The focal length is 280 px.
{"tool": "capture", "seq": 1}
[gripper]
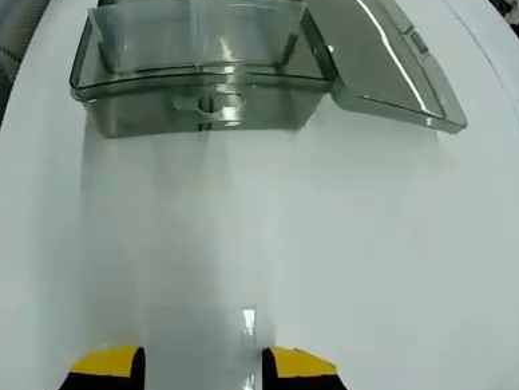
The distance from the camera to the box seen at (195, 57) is 15.8 cm.
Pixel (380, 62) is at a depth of 16.0 cm.
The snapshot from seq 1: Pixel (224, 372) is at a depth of 11.0 cm.
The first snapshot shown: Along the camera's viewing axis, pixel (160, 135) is 14.1 cm out.
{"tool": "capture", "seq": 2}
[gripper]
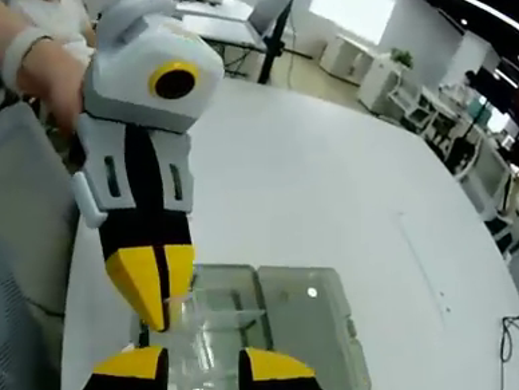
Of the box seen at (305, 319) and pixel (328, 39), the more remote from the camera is pixel (328, 39).
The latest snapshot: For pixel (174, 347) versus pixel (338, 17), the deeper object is pixel (338, 17).
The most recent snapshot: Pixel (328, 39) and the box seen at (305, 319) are 507.7 cm apart.
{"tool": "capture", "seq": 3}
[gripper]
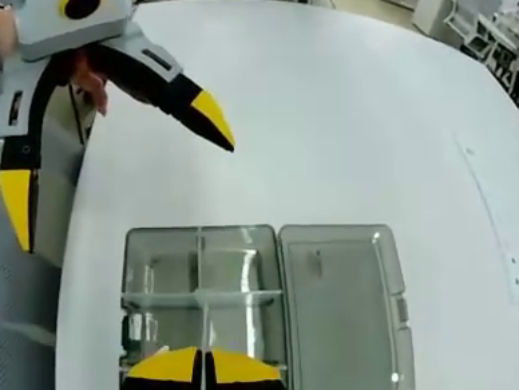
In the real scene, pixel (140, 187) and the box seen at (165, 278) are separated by 9.9 cm, point to point.
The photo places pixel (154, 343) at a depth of 19.5 cm.
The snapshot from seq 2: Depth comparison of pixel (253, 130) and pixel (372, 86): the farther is pixel (372, 86).
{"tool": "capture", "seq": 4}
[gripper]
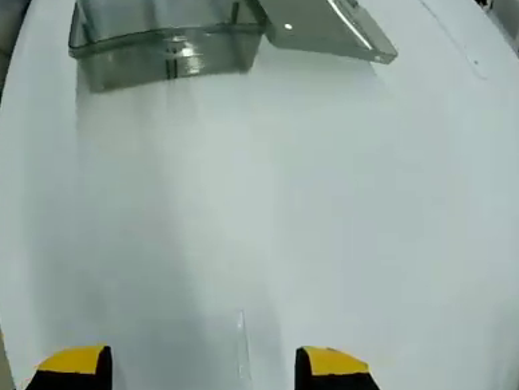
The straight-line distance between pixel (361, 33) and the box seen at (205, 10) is 13.1 cm.
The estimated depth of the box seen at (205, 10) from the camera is 20.2 cm.
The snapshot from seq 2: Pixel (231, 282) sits 29.1 cm from the camera.
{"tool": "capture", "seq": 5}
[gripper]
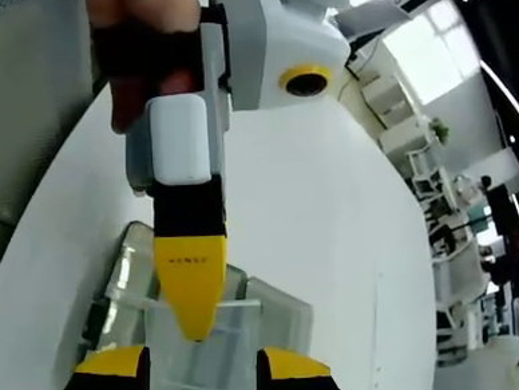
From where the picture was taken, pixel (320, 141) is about 57.0 cm away.
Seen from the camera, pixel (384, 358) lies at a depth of 46.8 cm.
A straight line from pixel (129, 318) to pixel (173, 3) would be 22.0 cm long.
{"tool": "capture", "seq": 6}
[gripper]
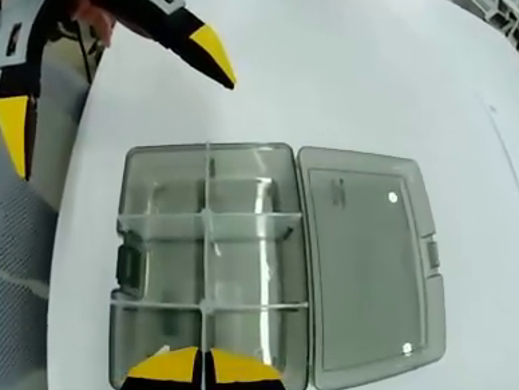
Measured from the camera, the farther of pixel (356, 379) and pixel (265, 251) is pixel (265, 251).
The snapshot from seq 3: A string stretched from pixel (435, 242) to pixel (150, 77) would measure 33.5 cm.
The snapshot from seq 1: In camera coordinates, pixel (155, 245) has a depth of 12.3 cm.
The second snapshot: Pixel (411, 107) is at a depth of 286.9 cm.
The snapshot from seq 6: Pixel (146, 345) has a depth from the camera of 16.8 cm.
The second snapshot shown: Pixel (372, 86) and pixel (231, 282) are 376.4 cm apart.
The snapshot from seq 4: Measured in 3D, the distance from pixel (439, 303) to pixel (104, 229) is 22.9 cm.
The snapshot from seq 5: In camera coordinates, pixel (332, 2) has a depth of 11.6 cm.
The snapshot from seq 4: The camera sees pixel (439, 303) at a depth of 16.9 cm.
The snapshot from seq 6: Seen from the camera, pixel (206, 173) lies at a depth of 21.6 cm.
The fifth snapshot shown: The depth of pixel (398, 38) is 375.8 cm.
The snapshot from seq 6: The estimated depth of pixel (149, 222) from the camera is 16.4 cm.
